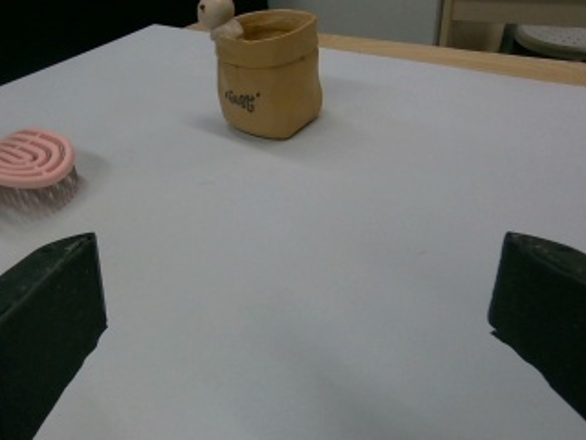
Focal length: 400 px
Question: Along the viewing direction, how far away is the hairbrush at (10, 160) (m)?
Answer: 0.282m

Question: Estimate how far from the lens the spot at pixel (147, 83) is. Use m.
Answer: 0.445m

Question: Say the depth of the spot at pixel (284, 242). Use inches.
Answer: 8.9in

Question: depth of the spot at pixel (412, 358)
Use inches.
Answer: 6.6in

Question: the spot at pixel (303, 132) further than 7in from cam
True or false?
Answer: True

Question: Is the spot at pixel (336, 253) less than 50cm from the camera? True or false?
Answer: True

